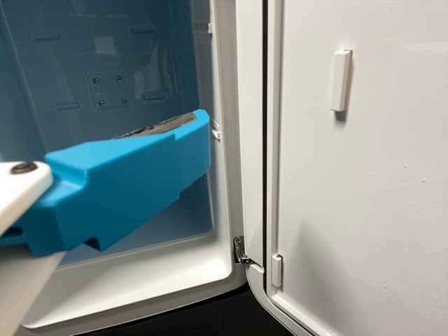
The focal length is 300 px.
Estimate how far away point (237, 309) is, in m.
0.34
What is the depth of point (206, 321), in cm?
32.9
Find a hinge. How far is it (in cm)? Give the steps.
Pixel: (241, 258)
Edge pixels: (235, 237), (244, 263)
Size in the image = √((244 - 235)² + (263 - 237)²) = 28 px
Real size ≈ 2.9 cm
Distance = focal length · real size / size in the image = 300 · 2.9 / 28 = 31.1 cm
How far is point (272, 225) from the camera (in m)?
0.27
